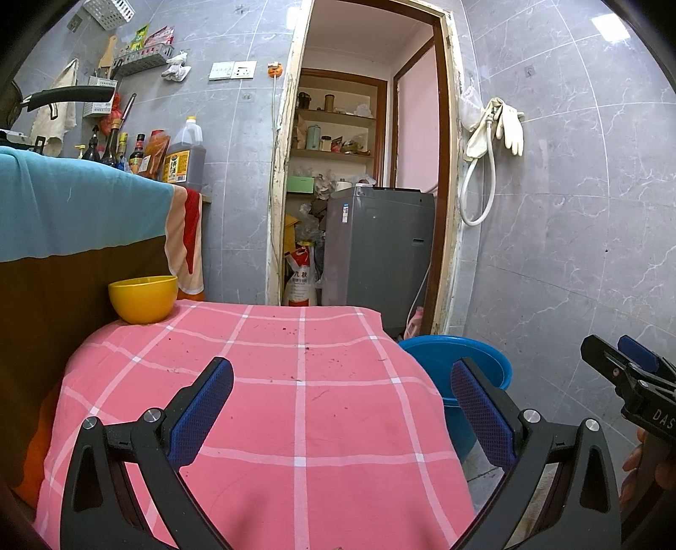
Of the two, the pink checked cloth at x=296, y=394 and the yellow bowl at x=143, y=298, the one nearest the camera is the pink checked cloth.
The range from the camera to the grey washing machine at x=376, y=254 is 131.8 centimetres.
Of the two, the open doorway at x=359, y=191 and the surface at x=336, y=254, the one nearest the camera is the open doorway at x=359, y=191.
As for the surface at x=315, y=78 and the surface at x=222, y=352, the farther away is the surface at x=315, y=78.
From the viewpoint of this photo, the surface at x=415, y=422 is 21.8 centimetres away.
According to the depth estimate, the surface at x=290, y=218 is 171.9 centimetres from the camera.
